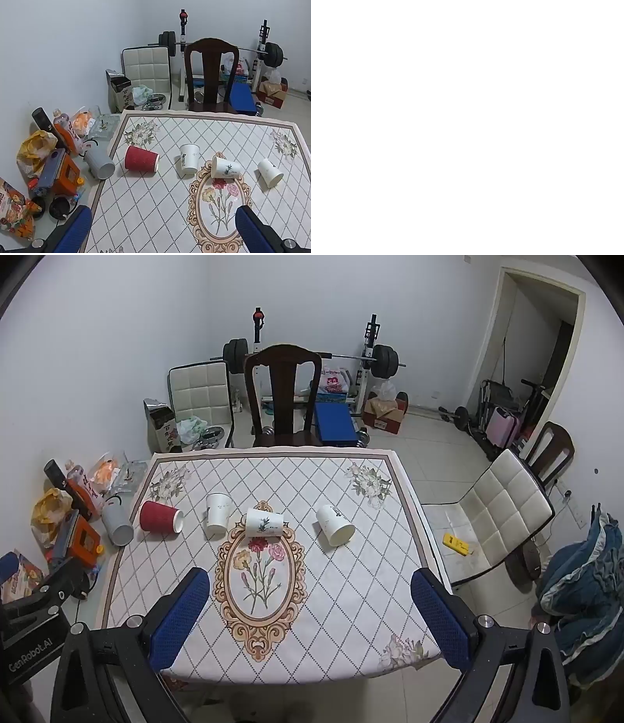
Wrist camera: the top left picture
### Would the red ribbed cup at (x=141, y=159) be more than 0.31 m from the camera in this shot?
yes

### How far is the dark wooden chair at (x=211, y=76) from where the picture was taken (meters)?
1.286 m

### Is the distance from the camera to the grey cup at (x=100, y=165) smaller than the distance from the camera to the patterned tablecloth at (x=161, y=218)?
no

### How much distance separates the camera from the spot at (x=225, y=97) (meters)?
1.410 m

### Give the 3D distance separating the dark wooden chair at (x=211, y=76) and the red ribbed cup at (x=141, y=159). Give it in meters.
1.003 m

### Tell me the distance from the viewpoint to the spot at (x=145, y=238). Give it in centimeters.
43.2 cm

